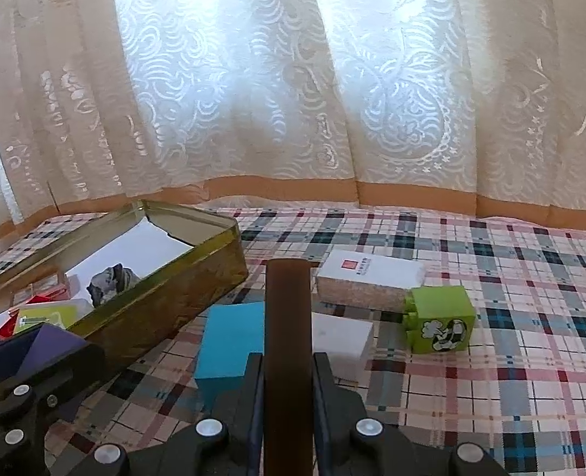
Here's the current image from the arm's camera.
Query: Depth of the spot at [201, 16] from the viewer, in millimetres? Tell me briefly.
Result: Roughly 365 millimeters from the viewpoint.
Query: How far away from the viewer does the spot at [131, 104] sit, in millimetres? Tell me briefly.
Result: 405 millimeters from the camera.
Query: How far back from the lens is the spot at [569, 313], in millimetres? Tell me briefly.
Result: Estimated at 199 millimeters.
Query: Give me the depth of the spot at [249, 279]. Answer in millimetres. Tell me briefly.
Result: 295 millimeters, roughly.
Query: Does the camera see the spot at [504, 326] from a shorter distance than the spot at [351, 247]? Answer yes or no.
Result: yes
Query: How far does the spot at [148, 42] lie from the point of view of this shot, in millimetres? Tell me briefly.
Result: It's about 352 millimeters away.
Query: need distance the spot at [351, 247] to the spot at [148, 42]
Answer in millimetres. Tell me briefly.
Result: Approximately 362 millimeters.
